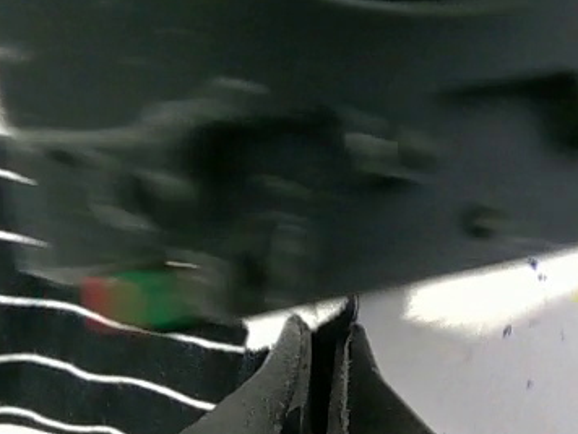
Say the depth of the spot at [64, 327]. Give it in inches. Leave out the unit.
7.5
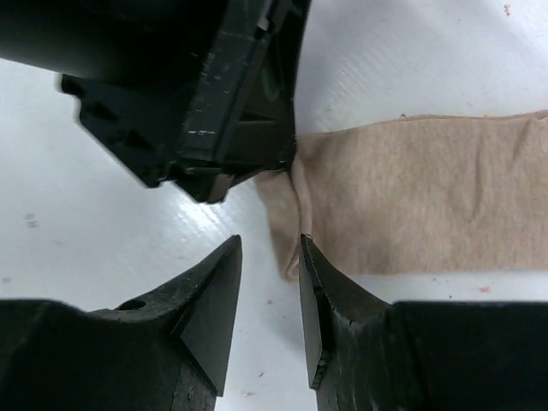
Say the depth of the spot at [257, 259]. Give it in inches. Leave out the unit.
7.4
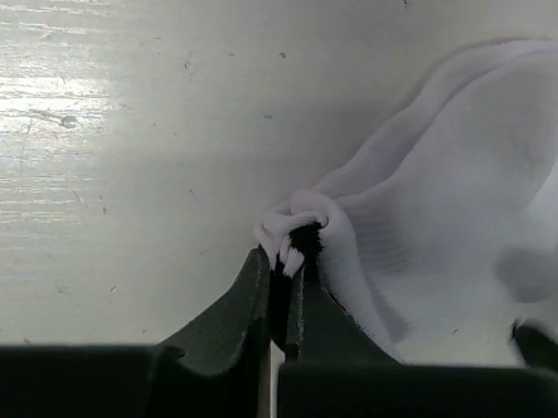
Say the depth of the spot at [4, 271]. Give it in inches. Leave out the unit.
5.9
